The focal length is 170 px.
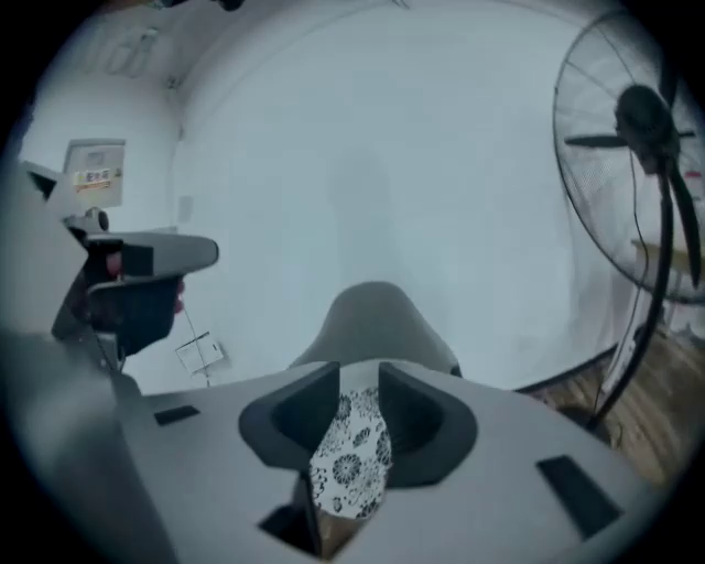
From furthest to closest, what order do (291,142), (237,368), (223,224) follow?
(237,368) > (223,224) > (291,142)

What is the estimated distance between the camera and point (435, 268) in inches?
21.68

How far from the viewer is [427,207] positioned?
1.677ft

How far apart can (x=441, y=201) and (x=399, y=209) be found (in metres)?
0.15

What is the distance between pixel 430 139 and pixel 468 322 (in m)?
0.68

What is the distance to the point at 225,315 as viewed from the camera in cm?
97.2

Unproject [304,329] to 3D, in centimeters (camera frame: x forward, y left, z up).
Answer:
(78.1, 24.9, -24.4)

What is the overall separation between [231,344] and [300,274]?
90.4cm

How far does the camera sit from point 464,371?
0.60m

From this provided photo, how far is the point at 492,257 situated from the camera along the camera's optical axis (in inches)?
19.00

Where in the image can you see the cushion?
(349, 451)

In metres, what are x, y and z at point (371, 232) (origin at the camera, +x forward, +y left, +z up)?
(0.587, -0.060, 0.172)

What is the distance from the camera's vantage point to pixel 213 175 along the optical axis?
2.393 ft

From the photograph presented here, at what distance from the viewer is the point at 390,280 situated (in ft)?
1.99

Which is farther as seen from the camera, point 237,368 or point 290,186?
point 237,368

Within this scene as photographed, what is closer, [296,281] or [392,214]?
[392,214]

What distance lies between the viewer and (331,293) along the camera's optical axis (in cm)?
69.1

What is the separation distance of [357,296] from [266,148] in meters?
0.80
